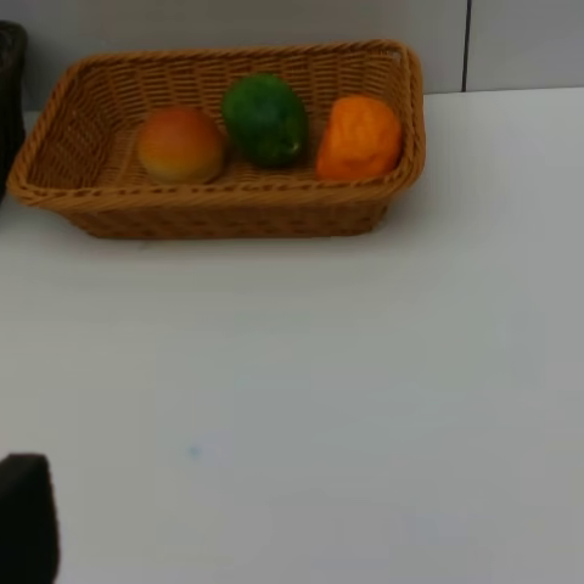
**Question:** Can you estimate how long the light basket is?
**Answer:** 30.3 cm.

